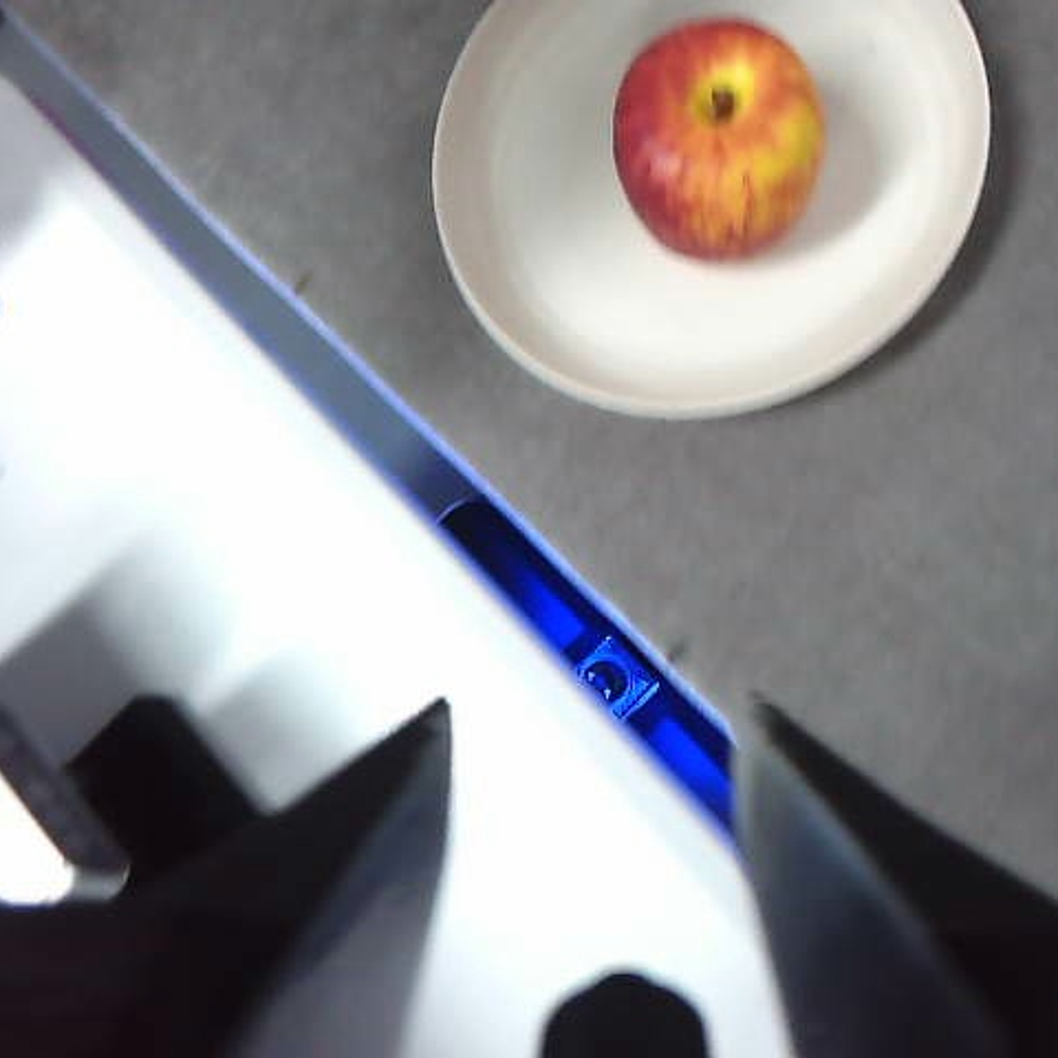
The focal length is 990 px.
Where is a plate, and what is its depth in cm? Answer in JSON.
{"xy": [635, 329], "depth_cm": 37.0}
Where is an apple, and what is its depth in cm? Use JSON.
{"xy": [719, 122], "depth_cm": 31.3}
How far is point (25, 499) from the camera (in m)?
0.427
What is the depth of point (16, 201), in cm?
44.8
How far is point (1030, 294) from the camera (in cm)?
34.8
